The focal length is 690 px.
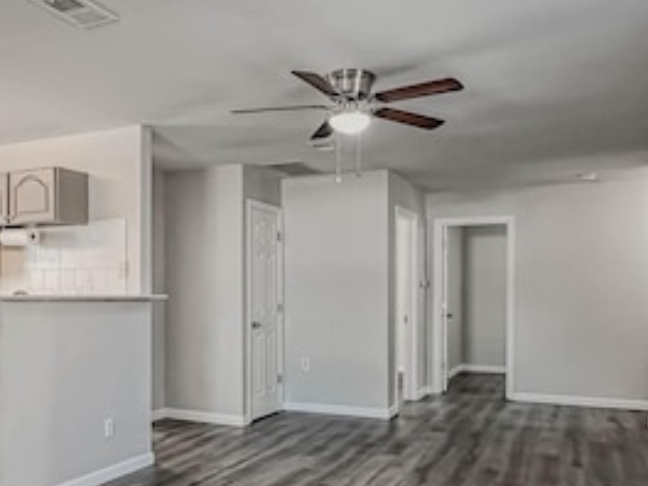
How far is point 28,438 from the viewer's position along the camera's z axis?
3680 mm

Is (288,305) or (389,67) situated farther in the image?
(288,305)

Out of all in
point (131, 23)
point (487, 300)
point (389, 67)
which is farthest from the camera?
point (487, 300)

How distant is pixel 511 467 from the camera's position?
4914 mm

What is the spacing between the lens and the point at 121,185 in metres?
4.91

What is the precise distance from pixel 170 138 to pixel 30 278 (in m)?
1.60

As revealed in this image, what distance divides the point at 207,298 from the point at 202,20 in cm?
373

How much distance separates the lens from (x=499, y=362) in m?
10.4

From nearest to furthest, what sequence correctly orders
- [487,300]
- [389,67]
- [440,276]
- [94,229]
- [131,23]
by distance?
[131,23], [389,67], [94,229], [440,276], [487,300]

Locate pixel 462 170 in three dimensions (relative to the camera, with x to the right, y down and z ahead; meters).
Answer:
(1.29, -0.67, 6.93)

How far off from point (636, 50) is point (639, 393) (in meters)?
4.95

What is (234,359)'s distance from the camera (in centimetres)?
621

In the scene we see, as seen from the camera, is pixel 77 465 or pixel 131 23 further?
pixel 77 465

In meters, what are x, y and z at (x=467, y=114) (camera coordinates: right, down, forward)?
(0.90, -0.82, 4.69)

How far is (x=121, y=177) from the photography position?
4.91 m

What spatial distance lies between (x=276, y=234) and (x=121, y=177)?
2.37 m

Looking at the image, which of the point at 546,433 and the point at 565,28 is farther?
the point at 546,433

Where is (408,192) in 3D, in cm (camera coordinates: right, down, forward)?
(86, -51, 763)

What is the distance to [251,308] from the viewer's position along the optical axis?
6.45 m

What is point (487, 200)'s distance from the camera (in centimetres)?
842

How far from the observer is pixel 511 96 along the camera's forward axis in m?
4.32

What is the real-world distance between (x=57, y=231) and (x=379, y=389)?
3379 millimetres

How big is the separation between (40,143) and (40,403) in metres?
2.32
